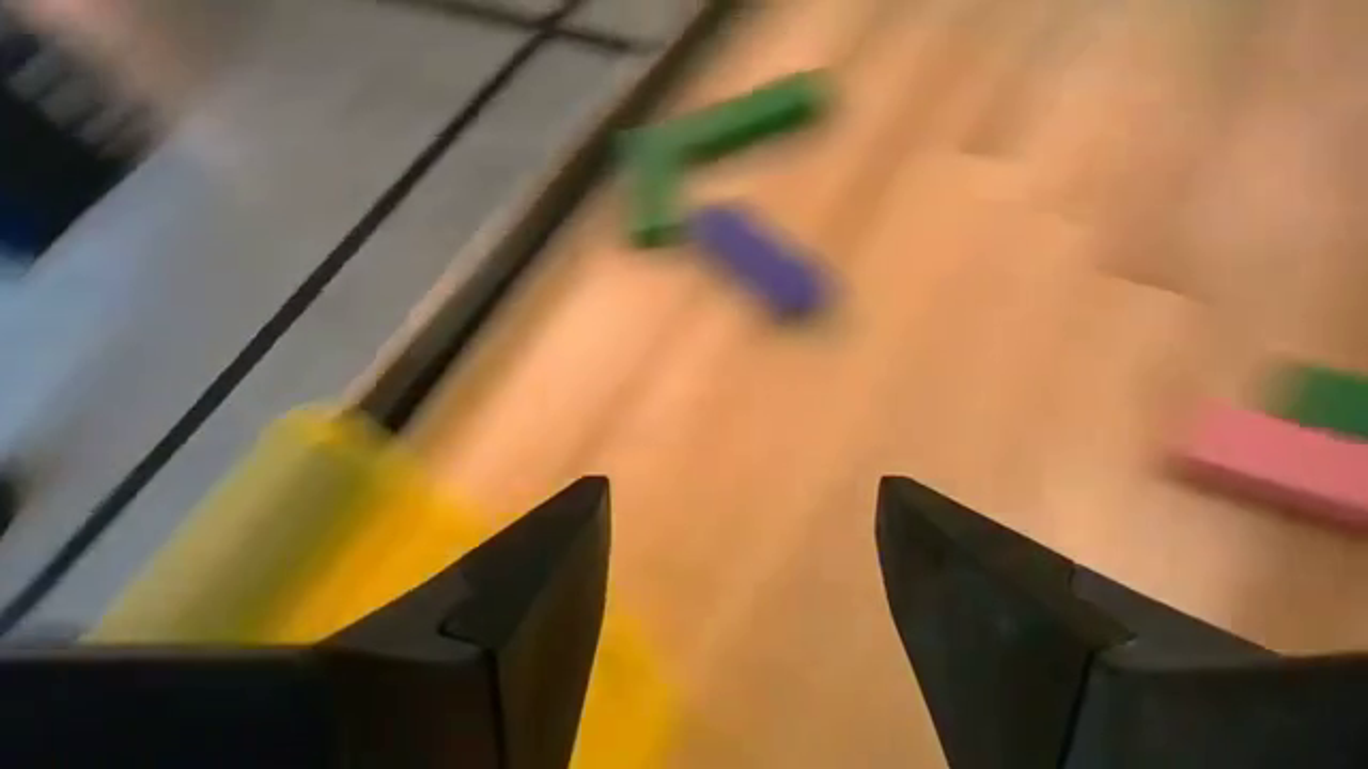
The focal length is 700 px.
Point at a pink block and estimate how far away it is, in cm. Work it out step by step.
Pixel: (1251, 451)
Edge pixels: (1269, 500), (1291, 424)
Size in the image = sqrt((1291 - 1269)^2 + (500 - 424)^2) = 79 px
Actual size ≈ 2.6 cm
Distance = focal length * actual size / size in the image = 700 * 2.6 / 79 = 23.0 cm
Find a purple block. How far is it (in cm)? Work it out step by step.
Pixel: (766, 263)
Edge pixels: (741, 280), (778, 236)
Size in the image = sqrt((778 - 741)^2 + (280 - 236)^2) = 57 px
Actual size ≈ 2.7 cm
Distance = focal length * actual size / size in the image = 700 * 2.7 / 57 = 33.2 cm
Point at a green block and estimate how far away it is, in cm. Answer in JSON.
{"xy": [1322, 394], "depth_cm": 23.0}
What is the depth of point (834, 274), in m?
0.316
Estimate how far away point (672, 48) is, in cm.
40.1
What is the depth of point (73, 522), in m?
1.575
